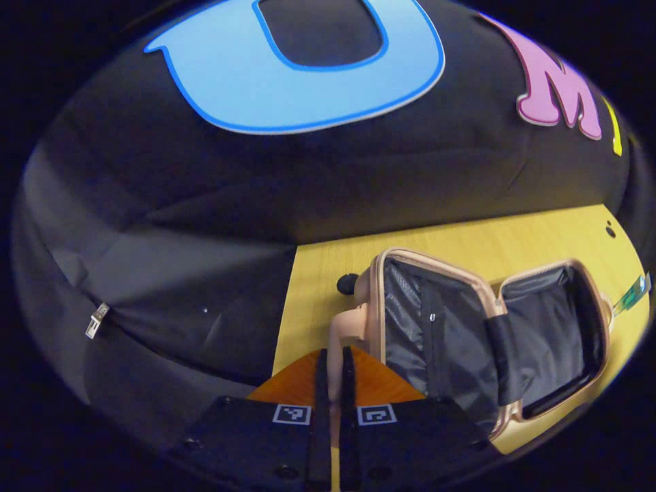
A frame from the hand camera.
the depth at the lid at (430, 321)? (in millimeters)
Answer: Approx. 182 millimeters
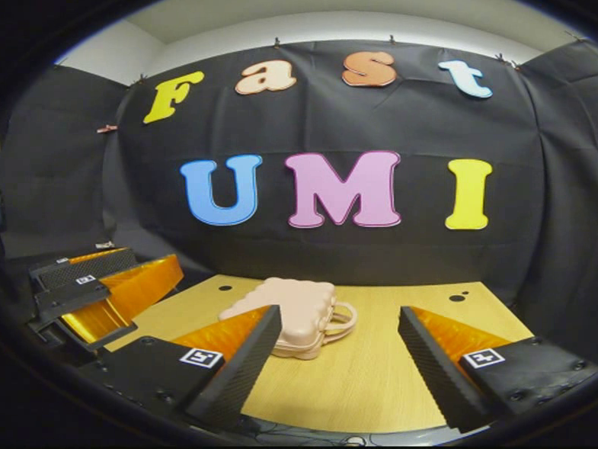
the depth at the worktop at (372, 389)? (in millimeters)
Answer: Approx. 358 millimeters
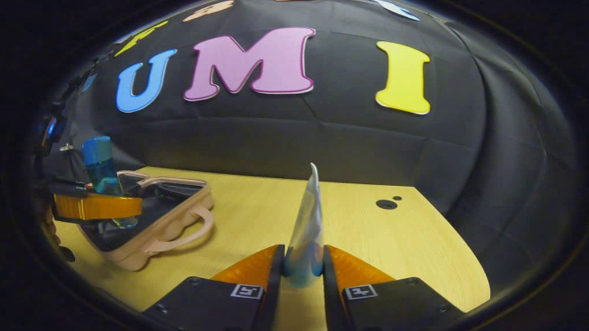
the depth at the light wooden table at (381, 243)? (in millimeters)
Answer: Approx. 269 millimeters
